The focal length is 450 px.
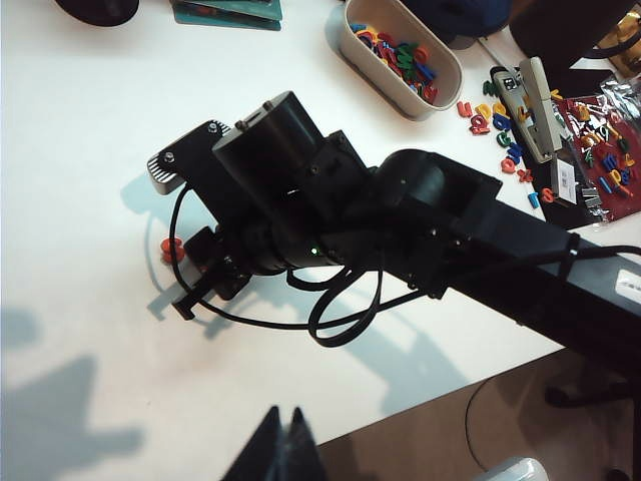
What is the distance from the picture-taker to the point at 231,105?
20.20 inches

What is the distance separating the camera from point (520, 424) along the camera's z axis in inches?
59.02

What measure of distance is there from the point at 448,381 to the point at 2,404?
43.4cm

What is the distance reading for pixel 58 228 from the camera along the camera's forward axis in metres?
0.402

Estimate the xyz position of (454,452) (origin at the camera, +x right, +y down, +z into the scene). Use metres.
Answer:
(0.374, 0.629, 1.365)

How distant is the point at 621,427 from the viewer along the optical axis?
169.7 centimetres

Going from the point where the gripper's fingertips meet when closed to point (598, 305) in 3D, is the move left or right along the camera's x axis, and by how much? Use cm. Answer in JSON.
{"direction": "right", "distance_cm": 14.2}

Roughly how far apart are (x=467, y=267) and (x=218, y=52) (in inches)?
16.38

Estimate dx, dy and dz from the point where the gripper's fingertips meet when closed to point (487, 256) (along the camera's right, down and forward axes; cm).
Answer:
(9.2, -3.0, 14.2)

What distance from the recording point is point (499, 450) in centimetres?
143.5

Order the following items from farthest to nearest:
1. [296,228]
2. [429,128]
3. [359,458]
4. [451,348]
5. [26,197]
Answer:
[359,458]
[429,128]
[451,348]
[26,197]
[296,228]

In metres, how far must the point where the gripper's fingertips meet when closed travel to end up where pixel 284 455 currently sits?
0.008

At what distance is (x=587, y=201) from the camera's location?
72.3 cm

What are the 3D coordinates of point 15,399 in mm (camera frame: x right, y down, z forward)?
(-245, 123, 356)

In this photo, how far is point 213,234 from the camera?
0.373 meters

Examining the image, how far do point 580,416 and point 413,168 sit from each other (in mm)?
1739

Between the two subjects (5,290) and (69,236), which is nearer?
(5,290)

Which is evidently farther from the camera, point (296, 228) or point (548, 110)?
point (548, 110)

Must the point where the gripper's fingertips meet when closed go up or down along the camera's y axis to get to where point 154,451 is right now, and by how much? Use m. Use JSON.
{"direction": "down", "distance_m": 0.139}

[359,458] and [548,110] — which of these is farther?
[359,458]

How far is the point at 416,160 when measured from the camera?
259mm

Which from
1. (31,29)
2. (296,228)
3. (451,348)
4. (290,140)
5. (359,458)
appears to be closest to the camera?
(290,140)

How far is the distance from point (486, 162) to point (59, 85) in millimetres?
545

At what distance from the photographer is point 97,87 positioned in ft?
1.485

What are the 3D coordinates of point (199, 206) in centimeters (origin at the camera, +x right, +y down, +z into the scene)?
(-13.2, -3.5, 46.3)

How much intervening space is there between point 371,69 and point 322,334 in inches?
13.61

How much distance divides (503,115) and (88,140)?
0.584 m
